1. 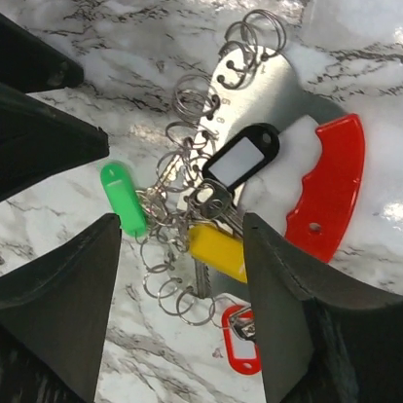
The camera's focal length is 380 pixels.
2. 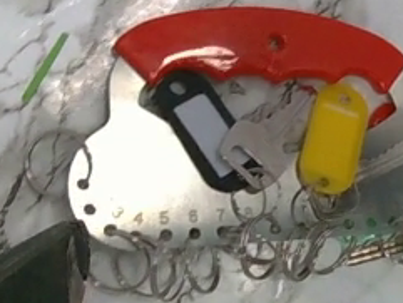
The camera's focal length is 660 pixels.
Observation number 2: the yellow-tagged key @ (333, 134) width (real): 2.3 cm
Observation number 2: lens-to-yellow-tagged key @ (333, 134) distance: 25.1 cm
